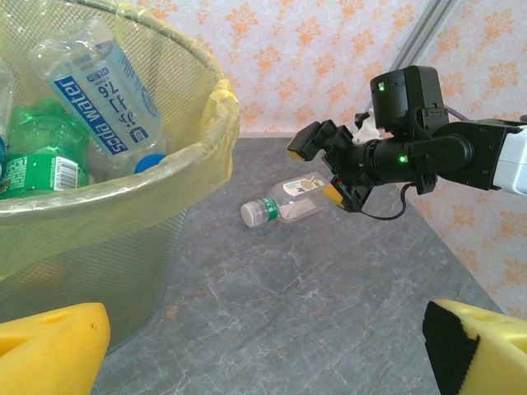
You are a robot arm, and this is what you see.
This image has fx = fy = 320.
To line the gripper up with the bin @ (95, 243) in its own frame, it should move 9.7 centimeters left and 3.2 centimeters down.
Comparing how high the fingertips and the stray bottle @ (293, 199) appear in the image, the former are lower.
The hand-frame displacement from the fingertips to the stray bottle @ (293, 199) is 4.9 centimeters right, 16.4 centimeters down and 41.4 centimeters forward.
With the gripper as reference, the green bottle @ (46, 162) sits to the left.
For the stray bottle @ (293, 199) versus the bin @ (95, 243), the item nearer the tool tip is the bin.
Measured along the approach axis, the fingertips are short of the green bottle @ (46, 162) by 15.7 centimeters.
